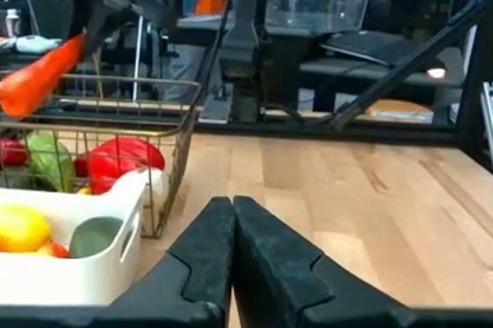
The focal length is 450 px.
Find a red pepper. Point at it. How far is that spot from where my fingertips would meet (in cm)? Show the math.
Where the fingertips would meet: pixel (235, 214), depth ≈ 11.0 cm
Red pepper: pixel (123, 154), depth ≈ 48.0 cm
Ahead = object depth - fingertip depth = 48.0 - 11.0 = 37.0 cm
Right of the fingertips ≈ -8.5 cm
Down from the fingertips ≈ 0.1 cm
Distance = √(ahead² + right² + down²) = √(37.0² + (-8.5)² + 0.1²) = 38.0 cm
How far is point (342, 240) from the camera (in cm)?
45.6
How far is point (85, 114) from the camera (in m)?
0.822
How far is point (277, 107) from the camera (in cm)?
83.8
